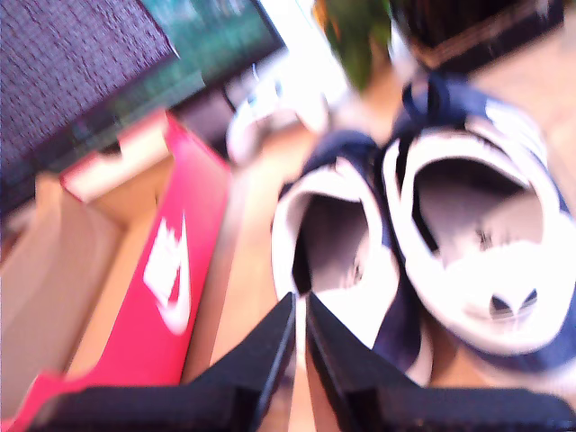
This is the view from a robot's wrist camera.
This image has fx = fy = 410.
The surface at (554,373) and the surface at (362,195) differ in depth, and the closer of them is the surface at (554,373).
Going straight from the surface at (58,385) to the surface at (454,247) covers 26.3 cm.
Measured from the camera, the surface at (235,391) is 5.7 cm away.
The surface at (31,287) is more remote from the camera than the surface at (454,247) by 23.5 cm.
Of the surface at (58,385) and the surface at (544,139), the more remote from the camera is the surface at (544,139).
The real-world distance between the surface at (544,139) and the surface at (235,391) is approximately 32.9 cm.
